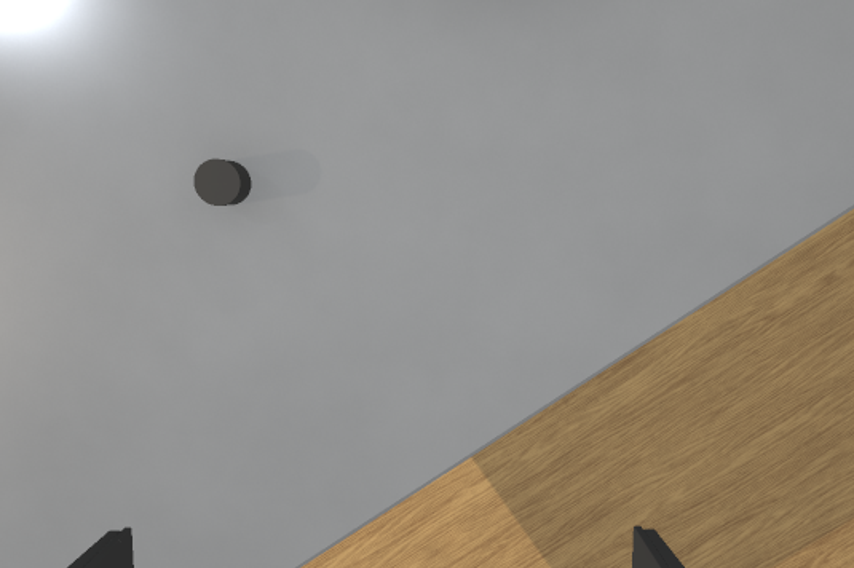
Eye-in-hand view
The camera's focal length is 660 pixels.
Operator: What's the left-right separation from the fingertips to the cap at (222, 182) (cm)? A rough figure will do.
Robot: Left: 6 cm
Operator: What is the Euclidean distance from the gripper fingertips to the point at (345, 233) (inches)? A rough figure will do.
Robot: 5 in
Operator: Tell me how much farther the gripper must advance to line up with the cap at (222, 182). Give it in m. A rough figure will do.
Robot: 0.10 m
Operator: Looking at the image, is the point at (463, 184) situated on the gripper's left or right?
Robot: Right
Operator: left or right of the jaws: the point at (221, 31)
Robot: Left
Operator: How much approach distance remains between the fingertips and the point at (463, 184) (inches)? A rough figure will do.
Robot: 4 in
